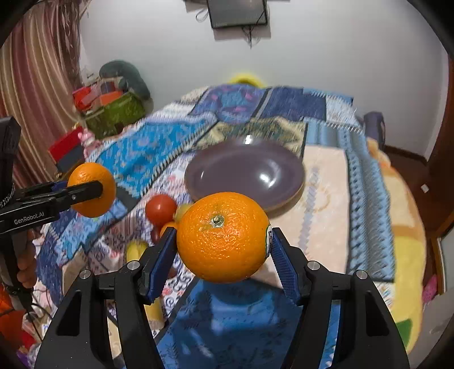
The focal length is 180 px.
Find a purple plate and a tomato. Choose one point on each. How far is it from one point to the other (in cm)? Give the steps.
Purple plate: pixel (244, 170), depth ≈ 29.6 cm
Tomato: pixel (160, 209), depth ≈ 22.4 cm
Gap across the image ≈ 13.3 cm
Depth gap = 29.6 - 22.4 = 7.2 cm
Distance = √(gap across the image² + depth gap²) = √(13.3² + 7.2²) = 15.1 cm
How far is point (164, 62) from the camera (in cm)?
116.2
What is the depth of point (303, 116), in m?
0.421
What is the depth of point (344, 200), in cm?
22.2
